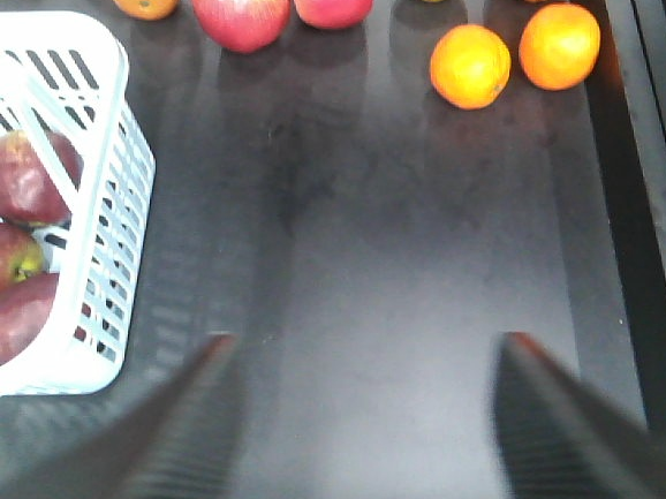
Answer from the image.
range to the dark red apple at pixel (242, 8) = 21 inches.
true width of the orange at pixel (469, 59) = 3 inches.
the orange at pixel (469, 59) z distance from camera = 20 inches.
